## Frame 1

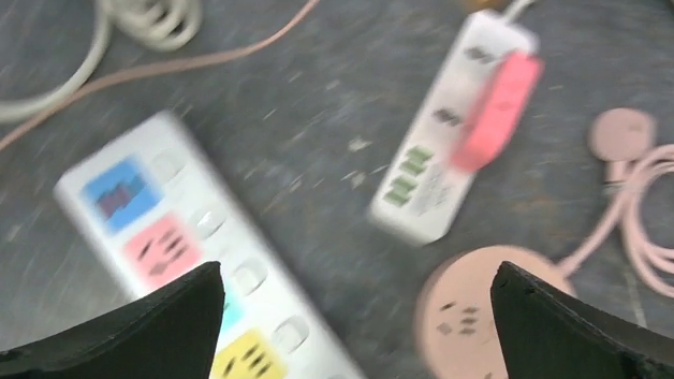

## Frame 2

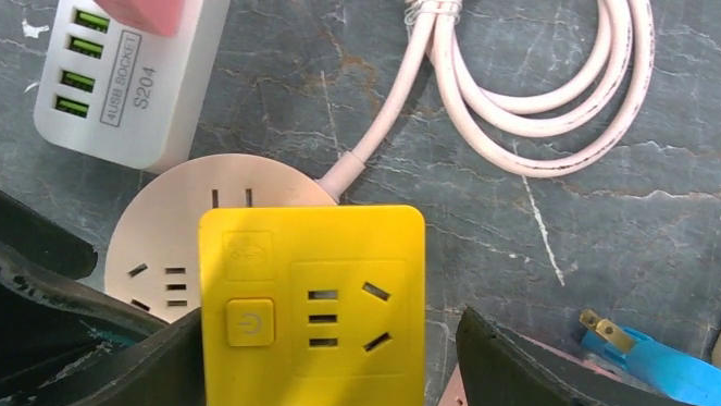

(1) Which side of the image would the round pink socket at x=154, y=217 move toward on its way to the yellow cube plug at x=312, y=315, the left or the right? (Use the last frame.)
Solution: right
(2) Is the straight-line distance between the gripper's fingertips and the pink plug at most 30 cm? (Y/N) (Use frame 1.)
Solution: Y
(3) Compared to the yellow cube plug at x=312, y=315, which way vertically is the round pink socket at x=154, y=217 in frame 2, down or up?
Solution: up
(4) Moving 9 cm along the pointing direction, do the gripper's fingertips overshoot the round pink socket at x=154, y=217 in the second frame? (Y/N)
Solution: Y
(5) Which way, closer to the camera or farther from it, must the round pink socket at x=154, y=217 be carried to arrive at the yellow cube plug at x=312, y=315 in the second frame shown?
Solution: closer
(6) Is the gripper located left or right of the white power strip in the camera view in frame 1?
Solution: left
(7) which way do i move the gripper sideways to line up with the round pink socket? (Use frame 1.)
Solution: right
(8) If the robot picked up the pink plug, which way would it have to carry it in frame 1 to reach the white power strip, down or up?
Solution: down
